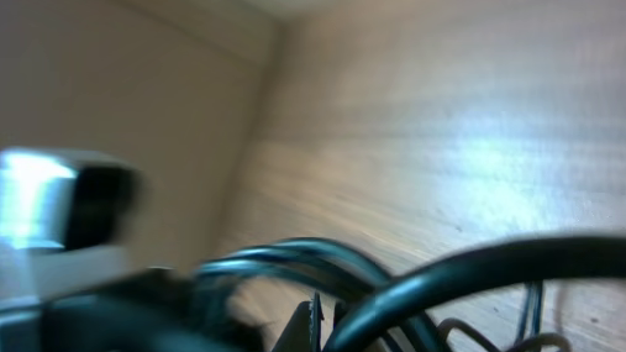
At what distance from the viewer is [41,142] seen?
73.5 centimetres

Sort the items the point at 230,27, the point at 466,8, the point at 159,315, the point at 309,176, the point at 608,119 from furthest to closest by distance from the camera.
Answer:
the point at 230,27 → the point at 309,176 → the point at 466,8 → the point at 608,119 → the point at 159,315

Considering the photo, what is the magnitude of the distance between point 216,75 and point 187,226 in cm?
33.0

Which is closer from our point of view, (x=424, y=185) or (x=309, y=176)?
(x=424, y=185)

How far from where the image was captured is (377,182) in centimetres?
52.4

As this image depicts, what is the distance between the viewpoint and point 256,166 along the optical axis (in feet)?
2.76

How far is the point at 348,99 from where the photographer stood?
62.3 cm

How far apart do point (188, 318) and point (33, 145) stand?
0.73 meters

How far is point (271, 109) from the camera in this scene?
85.0 cm

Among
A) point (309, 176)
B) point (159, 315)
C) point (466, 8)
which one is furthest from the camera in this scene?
point (309, 176)

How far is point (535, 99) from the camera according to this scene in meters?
0.37

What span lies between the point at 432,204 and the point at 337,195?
0.577 ft

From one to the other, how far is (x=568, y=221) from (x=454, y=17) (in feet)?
0.92

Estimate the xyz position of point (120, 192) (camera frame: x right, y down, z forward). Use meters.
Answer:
(-0.094, 0.008, 0.199)

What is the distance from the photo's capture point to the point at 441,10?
499mm

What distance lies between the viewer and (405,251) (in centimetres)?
45.7

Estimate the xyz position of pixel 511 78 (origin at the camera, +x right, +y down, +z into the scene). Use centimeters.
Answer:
(20.1, -9.9, 39.4)

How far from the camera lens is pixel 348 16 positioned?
26.80 inches

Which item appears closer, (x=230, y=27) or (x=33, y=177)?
(x=33, y=177)

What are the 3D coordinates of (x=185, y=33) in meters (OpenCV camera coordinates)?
(-0.257, -0.288, 0.820)

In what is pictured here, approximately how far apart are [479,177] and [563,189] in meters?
0.08

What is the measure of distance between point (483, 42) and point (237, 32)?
1.912 feet

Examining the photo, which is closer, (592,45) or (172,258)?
(592,45)
